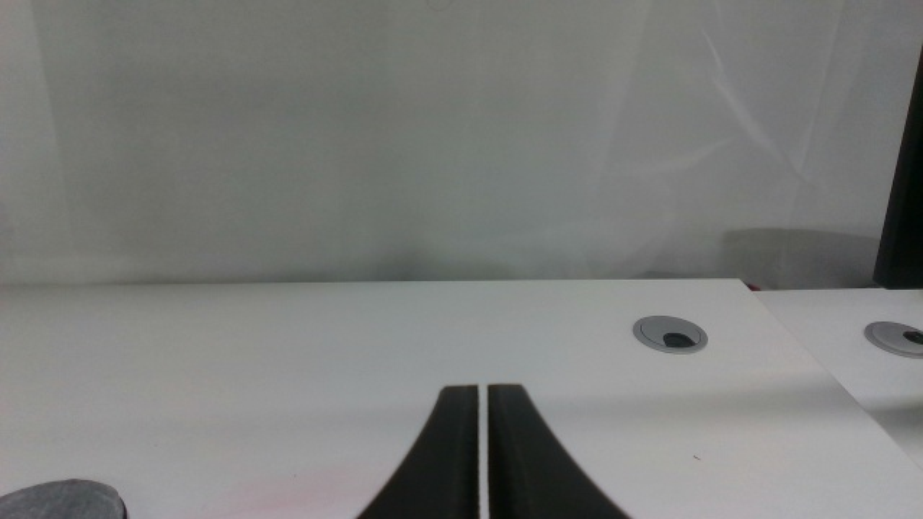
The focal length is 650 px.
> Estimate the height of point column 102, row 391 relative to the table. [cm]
0.0
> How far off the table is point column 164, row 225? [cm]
5.5
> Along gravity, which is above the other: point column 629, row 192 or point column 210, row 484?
point column 629, row 192
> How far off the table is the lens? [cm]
26.8
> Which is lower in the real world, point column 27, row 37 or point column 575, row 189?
point column 575, row 189
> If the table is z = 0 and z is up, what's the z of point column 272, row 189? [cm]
8.8
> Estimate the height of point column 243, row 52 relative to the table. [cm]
20.5
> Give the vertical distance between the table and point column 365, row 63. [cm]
19.9
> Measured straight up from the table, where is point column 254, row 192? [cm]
8.4
